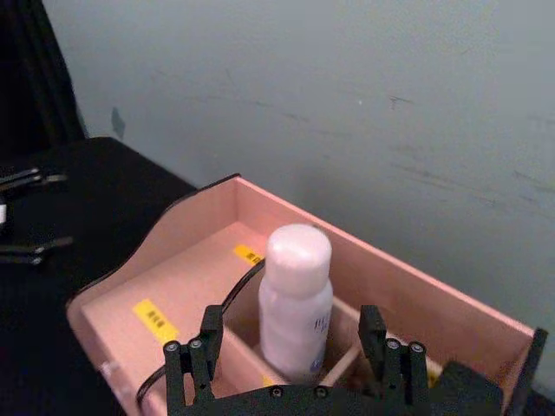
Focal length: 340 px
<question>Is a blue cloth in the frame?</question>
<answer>No.</answer>
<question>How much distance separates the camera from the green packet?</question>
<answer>I can't see the green packet here.</answer>
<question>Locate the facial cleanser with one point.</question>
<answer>(296, 300)</answer>
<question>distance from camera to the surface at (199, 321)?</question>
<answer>About 269 mm.</answer>
